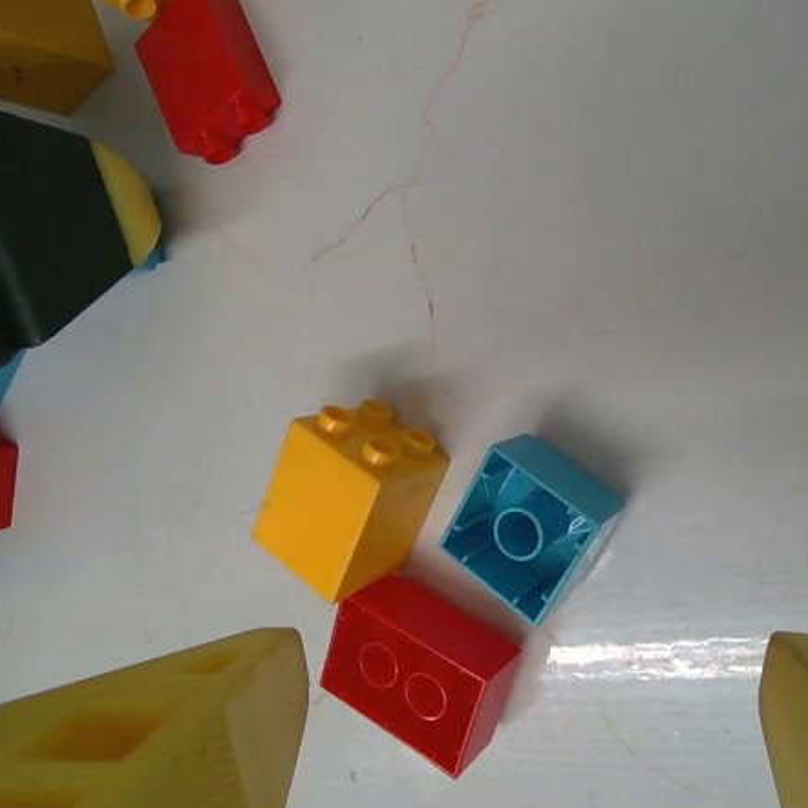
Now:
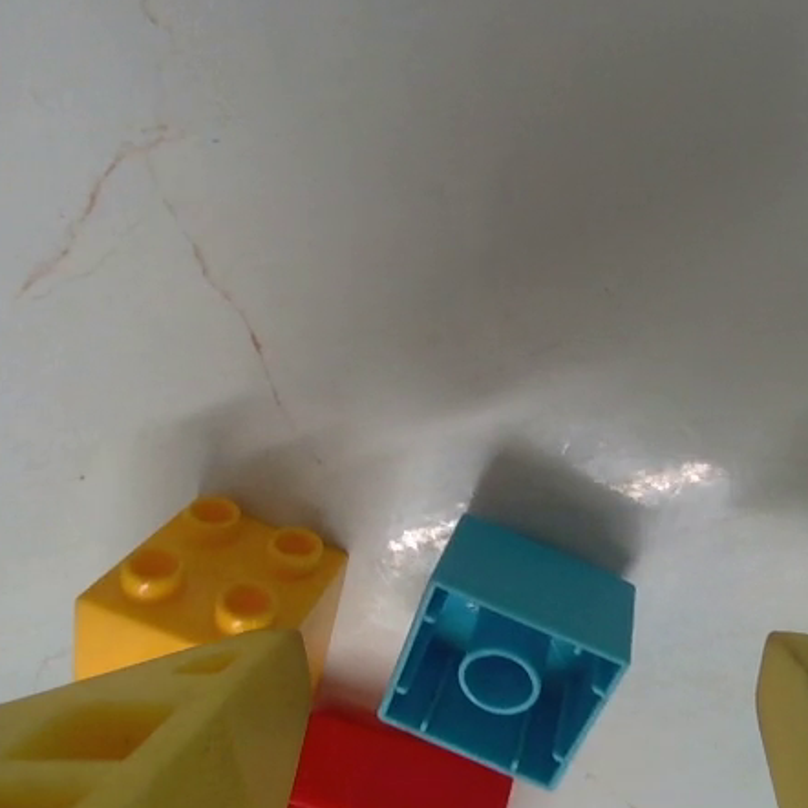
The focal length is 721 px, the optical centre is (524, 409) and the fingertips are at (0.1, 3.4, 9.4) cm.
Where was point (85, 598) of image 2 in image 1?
[296, 421]
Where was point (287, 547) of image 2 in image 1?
[415, 436]
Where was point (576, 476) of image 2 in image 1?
[605, 423]
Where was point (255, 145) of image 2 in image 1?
[460, 192]
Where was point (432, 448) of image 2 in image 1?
[517, 391]
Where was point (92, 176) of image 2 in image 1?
[370, 200]
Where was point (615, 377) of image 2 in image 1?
[638, 358]
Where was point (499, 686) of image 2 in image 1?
[518, 538]
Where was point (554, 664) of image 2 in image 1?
[556, 530]
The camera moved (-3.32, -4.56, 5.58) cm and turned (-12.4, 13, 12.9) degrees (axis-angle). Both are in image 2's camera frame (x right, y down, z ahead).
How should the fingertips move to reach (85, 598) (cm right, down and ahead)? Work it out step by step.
In image 1: (296, 421)
Lens distortion: small
Without the rotation = (296, 421) rotated by (12.4, -13, -12.9) degrees = (86, 334)
Parallax in y = 334 − 598 = -264 px
Pixels from centre = 334 − 409 = -75 px
Depth = (focal length × move down − pixels from centre × move ahead) ÷ parallax = (721 × (-4.56) − (-75) × 5.58) ÷ (-264) = (-3287.76 − (-418.5)) ÷ (-264) = -2869.26 ÷ (-264) = 10.9 cm
Right of the camera = (x − centre x) × depth ÷ focal length = (85 − 524) × 10.9 ÷ 721 = -6.6 cm
Down from the camera = (y − centre y) × depth ÷ focal length = (598 − 409) × 10.9 ÷ 721 = 2.9 cm
From the fingertips = (right, down, depth) − fingertips = (-6.6, 2.9, 10.9) − (0.1, 3.4, 9.4) = (-6.7, -0.5, 1.5) cm
If I closed now, would that point be between the fingertips? no
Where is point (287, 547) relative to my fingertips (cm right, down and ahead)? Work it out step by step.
In image 1: (415, 436)
Lens distortion: small
Without the rotation = (415, 436) rotated by (12.4, -13, -12.9) degrees = (228, 321)
Parallax in y = 321 − 547 = -226 px
Pixels from centre = 321 − 409 = -88 px
Depth = (focal length × move down − pixels from centre × move ahead) ÷ parallax = (721 × (-4.56) − (-88) × 5.58) ÷ (-226) = (-3287.76 − (-491.04)) ÷ (-226) = -2796.72 ÷ (-226) = 12.4 cm
Right of the camera = (x − centre x) × depth ÷ focal length = (287 − 524) × 12.4 ÷ 721 = -4.1 cm
Down from the camera = (y − centre y) × depth ÷ focal length = (547 − 409) × 12.4 ÷ 721 = 2.4 cm
From the fingertips = (right, down, depth) − fingertips = (-4.1, 2.4, 12.4) − (0.1, 3.4, 9.4) = (-4.2, -1.0, 3.0) cm
If I closed now, would that point be between the fingertips? no
